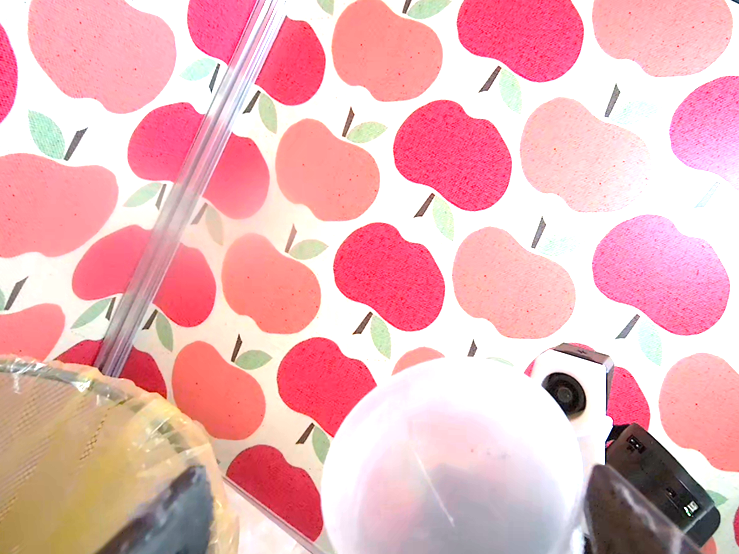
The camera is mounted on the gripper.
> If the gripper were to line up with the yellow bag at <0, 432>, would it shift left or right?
Left
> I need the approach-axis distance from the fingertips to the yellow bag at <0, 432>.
14 centimetres
